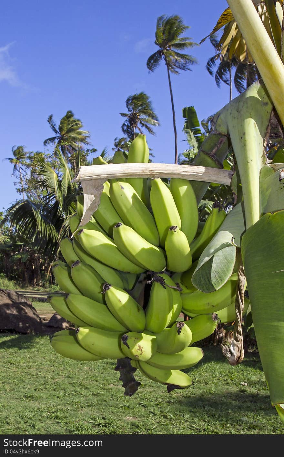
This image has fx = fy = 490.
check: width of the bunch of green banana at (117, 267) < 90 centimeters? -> Yes
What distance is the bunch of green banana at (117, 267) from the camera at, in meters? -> 1.076
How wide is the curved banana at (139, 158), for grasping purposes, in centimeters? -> 4.5
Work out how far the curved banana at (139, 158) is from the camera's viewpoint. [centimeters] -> 109.0
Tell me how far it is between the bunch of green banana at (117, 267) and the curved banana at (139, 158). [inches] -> 9.8
